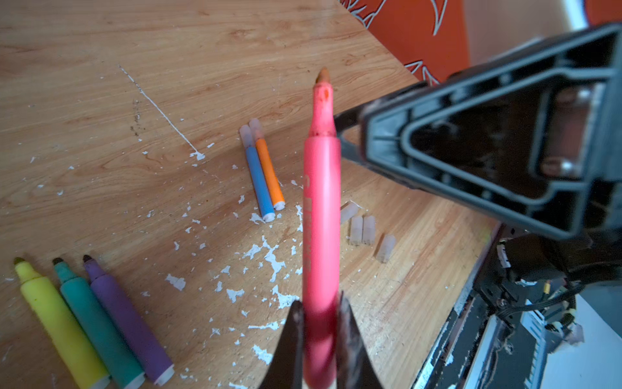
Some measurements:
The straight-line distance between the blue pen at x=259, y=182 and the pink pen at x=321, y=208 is 206mm.
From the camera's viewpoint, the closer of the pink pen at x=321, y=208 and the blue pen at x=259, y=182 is the pink pen.
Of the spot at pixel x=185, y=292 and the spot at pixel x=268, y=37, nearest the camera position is the spot at pixel x=185, y=292.
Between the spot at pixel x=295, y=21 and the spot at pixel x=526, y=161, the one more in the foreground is the spot at pixel x=526, y=161.
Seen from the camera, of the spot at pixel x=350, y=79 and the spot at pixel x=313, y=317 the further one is the spot at pixel x=350, y=79.
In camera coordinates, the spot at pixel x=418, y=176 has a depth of 76mm.
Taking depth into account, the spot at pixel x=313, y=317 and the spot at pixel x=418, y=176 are 62mm apart.
